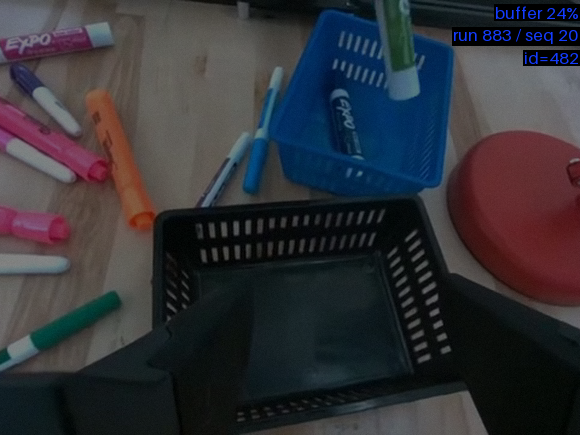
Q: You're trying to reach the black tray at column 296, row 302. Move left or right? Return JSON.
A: {"estimate": "left"}
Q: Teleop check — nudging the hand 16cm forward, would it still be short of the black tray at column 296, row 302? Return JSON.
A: {"estimate": false}
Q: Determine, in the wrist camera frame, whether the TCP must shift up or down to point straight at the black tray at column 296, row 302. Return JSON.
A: {"estimate": "down"}
